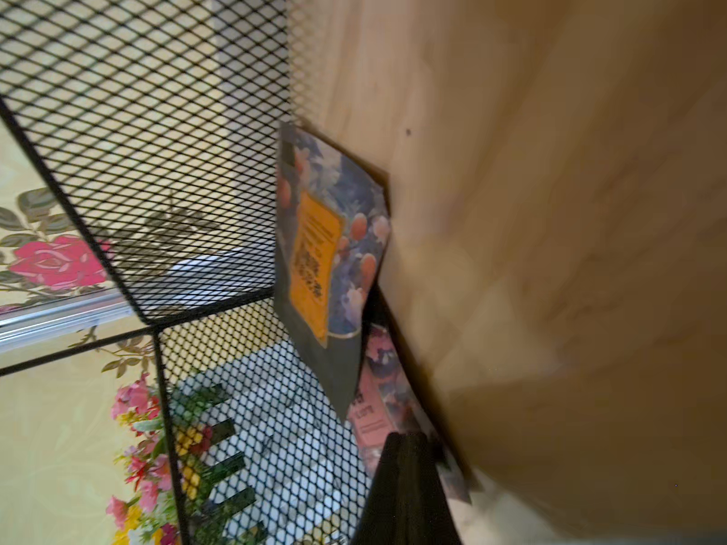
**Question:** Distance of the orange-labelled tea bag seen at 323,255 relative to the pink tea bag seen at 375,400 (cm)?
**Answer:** Roughly 5.3 cm.

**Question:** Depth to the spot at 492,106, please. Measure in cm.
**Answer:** Roughly 4.7 cm.

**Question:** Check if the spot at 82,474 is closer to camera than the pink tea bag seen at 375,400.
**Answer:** No.

